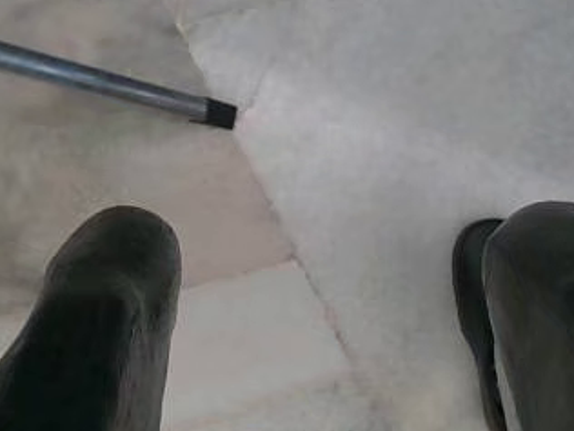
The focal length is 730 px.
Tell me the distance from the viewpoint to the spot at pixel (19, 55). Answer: 19.1 in
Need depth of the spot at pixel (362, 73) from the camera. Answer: 23.8 in
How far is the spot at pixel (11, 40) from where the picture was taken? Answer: 24.9 in
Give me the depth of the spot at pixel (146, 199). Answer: 24.6 in
